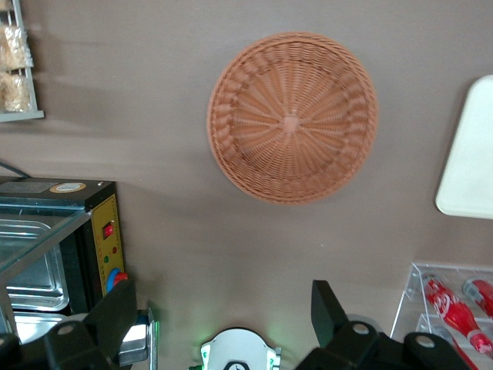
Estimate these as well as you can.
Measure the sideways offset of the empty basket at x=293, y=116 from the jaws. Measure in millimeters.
right: 99 millimeters

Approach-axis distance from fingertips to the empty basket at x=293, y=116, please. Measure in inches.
about 16.4 inches

